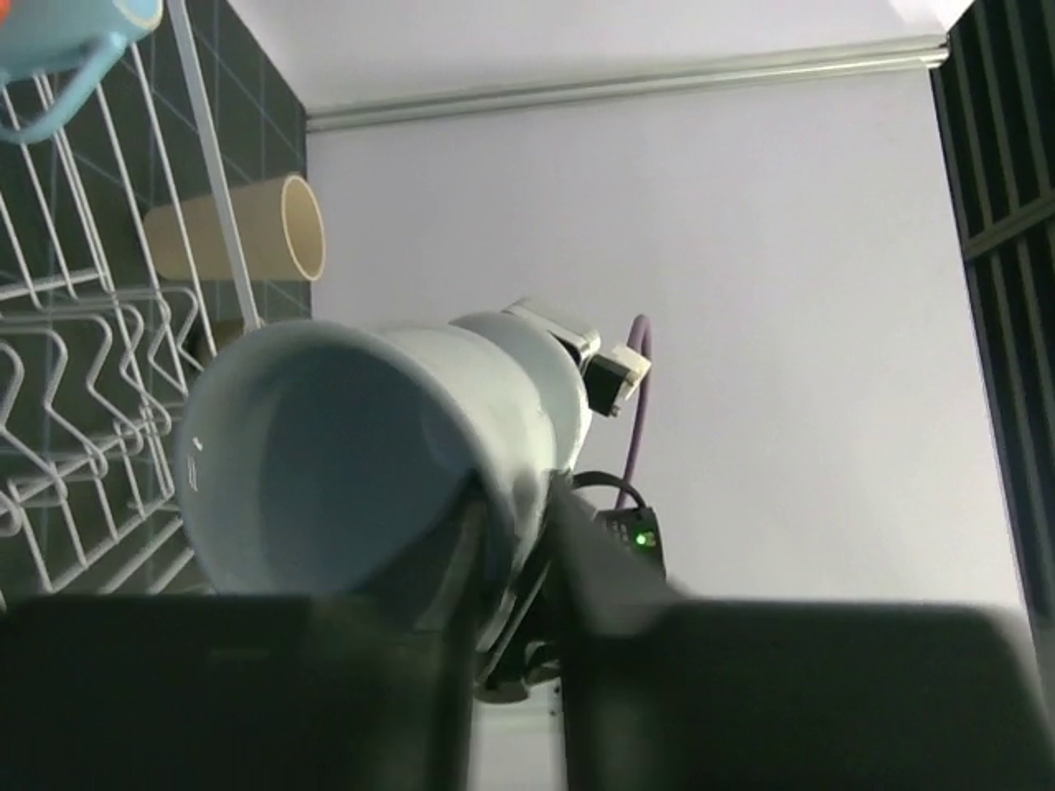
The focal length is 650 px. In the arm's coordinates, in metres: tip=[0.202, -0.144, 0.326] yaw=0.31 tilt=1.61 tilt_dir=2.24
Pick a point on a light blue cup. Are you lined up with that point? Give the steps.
Light blue cup: pixel (50, 37)
Where the gripper would land if it went straight down: (320, 497)
Error right in the picture: about -0.115 m
Error up in the picture: about 0.252 m
Picture right, in the arm's axes = (cos(yaw), sin(yaw)) = (cos(0.31), sin(0.31)) = (0.952, 0.305)
Picture up, in the arm's axes = (-sin(yaw), cos(yaw)) = (-0.305, 0.952)
Move = error right * picture right + error up * picture up = -0.115 * (0.952, 0.305) + 0.252 * (-0.305, 0.952) = (-0.186, 0.205) m
New position = tip + move = (0.202, -0.144) + (-0.186, 0.205) = (0.016, 0.061) m
Distance to move = sqrt((-0.186)^2 + 0.205^2) = 0.277 m
Lined up (within 0.02 m)? 0.277 >= 0.02, so no
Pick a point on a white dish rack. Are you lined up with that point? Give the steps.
White dish rack: pixel (96, 363)
Where the gripper would land if it went straight down: (320, 497)
Error right in the picture: about 0.077 m (measured in the arm's xy plane; from this camera angle, the point appears left of the landing spot)
Error up in the picture: about 0.285 m
Picture right, in the arm's axes = (cos(yaw), sin(yaw)) = (cos(0.31), sin(0.31)) = (0.952, 0.305)
Picture up, in the arm's axes = (-sin(yaw), cos(yaw)) = (-0.305, 0.952)
Move = error right * picture right + error up * picture up = 0.077 * (0.952, 0.305) + 0.285 * (-0.305, 0.952) = (-0.014, 0.295) m
New position = tip + move = (0.202, -0.144) + (-0.014, 0.295) = (0.188, 0.151) m
Distance to move = sqrt((-0.014)^2 + 0.295^2) = 0.295 m
Lined up (within 0.02 m)? 0.295 >= 0.02, so no
